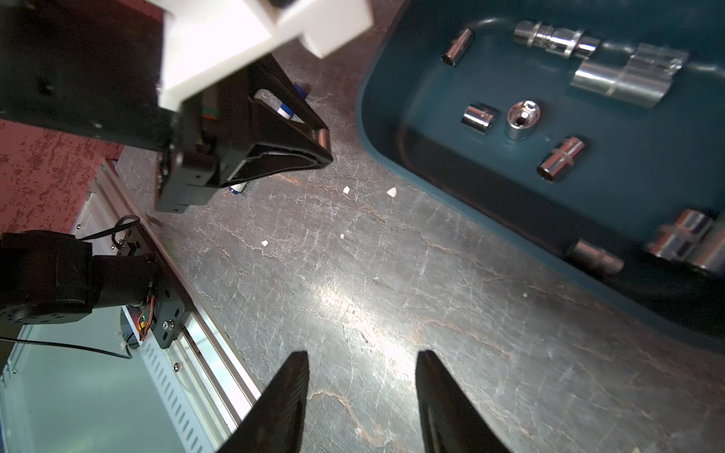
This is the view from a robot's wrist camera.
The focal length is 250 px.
The in-plane displacement between the gripper axis and the shallow dark teal tub at [650, 170] amounts to 186 mm to the right and 43 mm up.
Counting only the direction the gripper points, the shallow dark teal tub at [650, 170] is ahead of the jaw tips by 97 mm.
